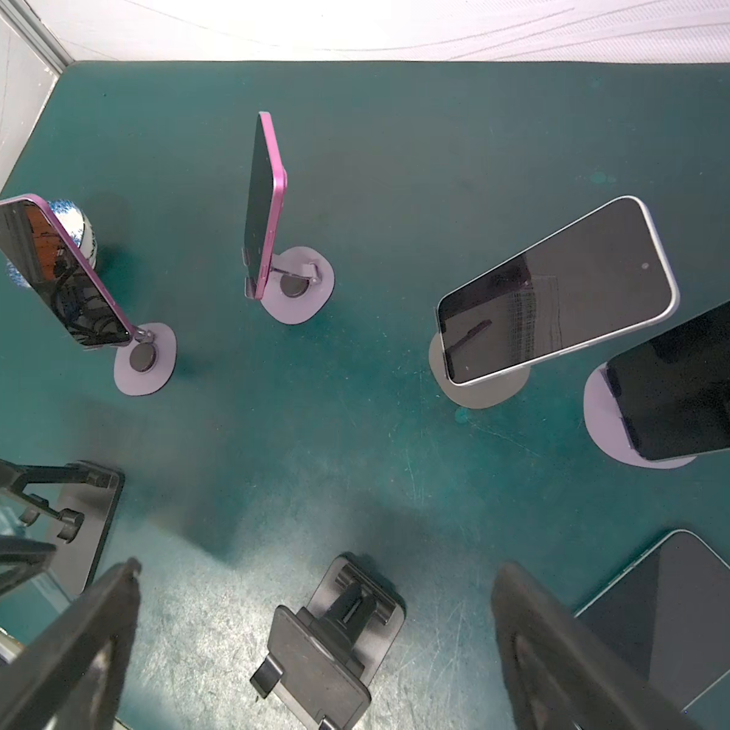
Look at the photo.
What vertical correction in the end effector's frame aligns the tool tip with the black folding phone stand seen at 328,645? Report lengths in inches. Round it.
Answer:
6 in down
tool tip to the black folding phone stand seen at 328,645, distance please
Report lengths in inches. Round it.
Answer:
~7 in
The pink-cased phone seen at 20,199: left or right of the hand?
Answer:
left
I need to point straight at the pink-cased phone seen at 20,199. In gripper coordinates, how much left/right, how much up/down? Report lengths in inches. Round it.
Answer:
9 in left, 2 in up
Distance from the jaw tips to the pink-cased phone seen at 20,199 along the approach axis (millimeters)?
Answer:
~280 mm
